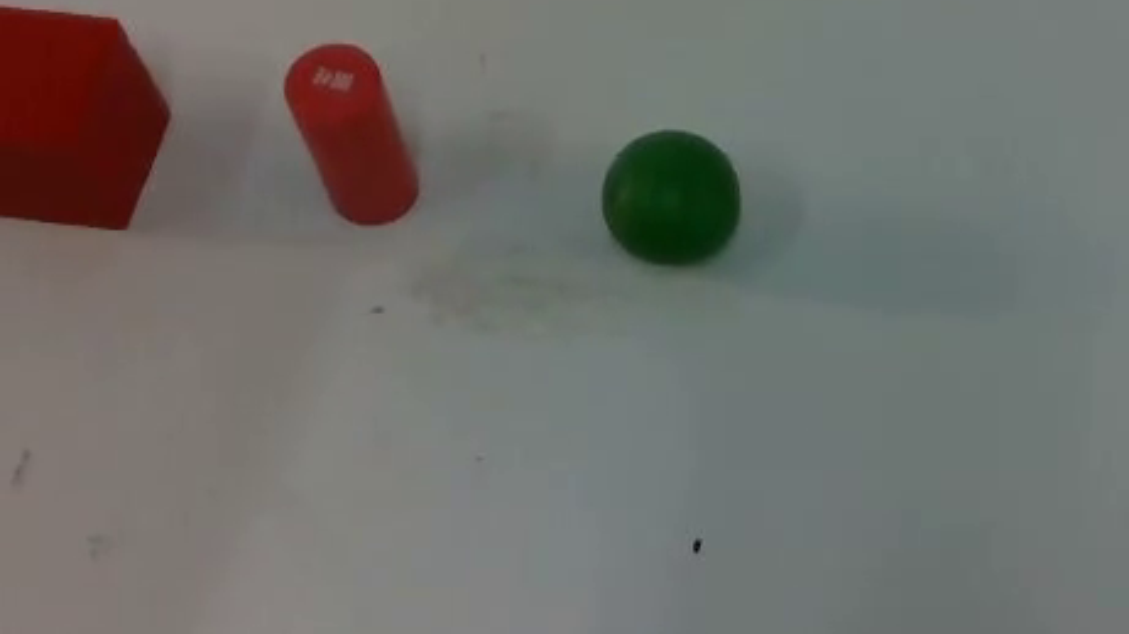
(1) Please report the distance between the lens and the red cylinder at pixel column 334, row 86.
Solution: 44.4 cm
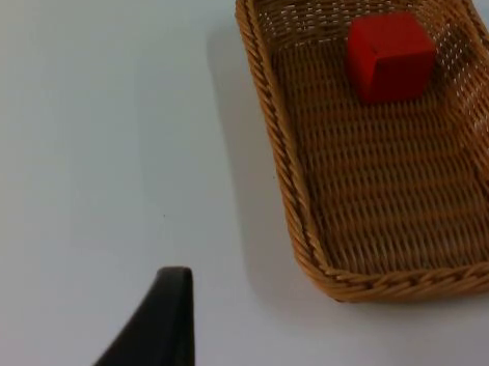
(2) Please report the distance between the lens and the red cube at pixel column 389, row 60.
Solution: 47.6 cm
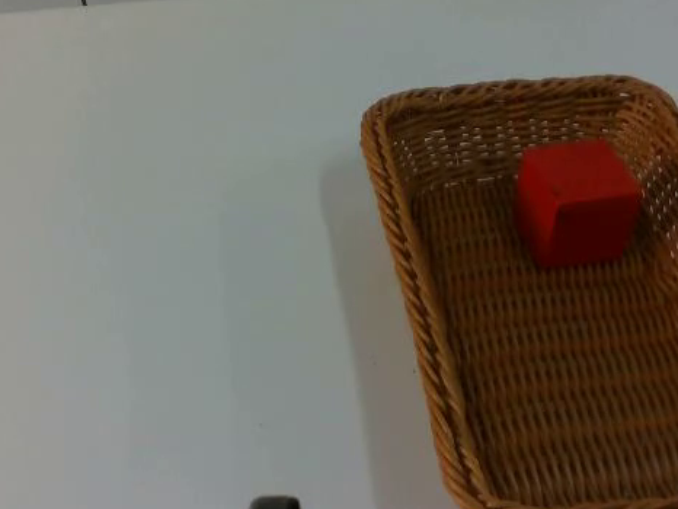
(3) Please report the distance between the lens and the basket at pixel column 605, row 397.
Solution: 45.8 cm
